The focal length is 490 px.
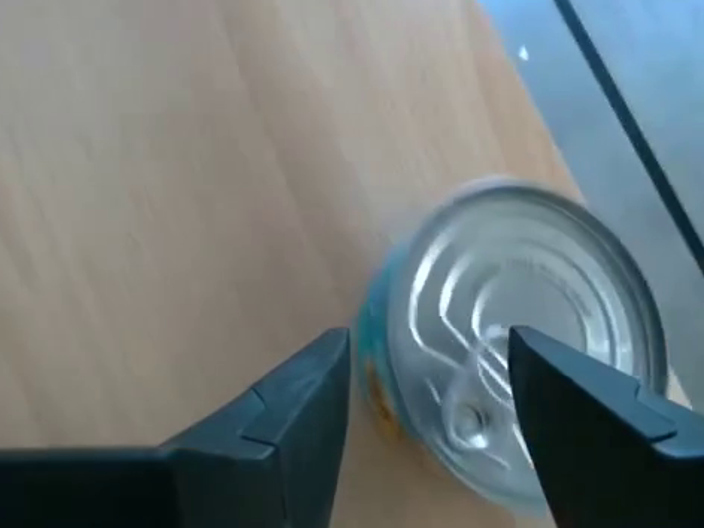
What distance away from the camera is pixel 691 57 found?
1.78 m

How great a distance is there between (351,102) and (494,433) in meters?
0.12

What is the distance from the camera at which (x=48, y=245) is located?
0.422 ft

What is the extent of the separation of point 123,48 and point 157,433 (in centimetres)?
11.1

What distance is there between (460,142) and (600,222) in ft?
0.20

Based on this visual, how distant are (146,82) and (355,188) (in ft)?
0.23

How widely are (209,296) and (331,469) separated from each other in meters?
0.07

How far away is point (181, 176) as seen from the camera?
0.469ft

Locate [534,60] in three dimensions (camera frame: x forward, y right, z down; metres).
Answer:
(1.520, 0.592, -0.659)

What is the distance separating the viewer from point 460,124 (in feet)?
0.58

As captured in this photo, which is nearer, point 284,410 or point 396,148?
point 284,410

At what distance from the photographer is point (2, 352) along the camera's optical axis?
119 millimetres

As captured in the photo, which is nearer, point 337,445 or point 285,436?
point 285,436

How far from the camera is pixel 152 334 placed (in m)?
0.13

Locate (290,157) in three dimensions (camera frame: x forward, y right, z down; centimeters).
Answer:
(15.4, -1.9, -3.3)

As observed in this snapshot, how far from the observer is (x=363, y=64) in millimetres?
173

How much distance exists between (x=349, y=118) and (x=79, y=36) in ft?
0.27

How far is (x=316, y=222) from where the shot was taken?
151 mm

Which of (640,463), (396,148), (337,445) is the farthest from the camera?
(396,148)

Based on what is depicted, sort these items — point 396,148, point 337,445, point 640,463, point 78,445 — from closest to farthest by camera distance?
point 640,463 < point 337,445 < point 78,445 < point 396,148

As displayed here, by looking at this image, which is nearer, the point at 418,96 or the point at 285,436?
the point at 285,436

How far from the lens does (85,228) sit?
13.2cm

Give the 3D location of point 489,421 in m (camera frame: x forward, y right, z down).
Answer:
(0.112, 0.033, 0.037)
